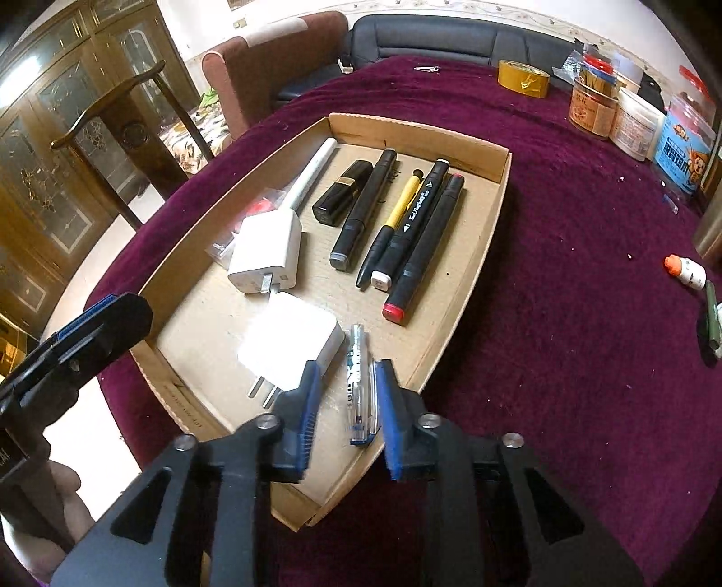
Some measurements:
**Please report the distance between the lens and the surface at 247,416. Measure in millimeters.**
151

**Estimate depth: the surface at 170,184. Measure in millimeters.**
692

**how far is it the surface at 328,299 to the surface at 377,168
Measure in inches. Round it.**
5

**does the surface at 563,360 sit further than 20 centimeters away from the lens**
nope

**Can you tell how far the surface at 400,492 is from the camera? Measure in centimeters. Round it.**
12

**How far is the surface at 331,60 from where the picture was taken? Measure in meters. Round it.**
1.18

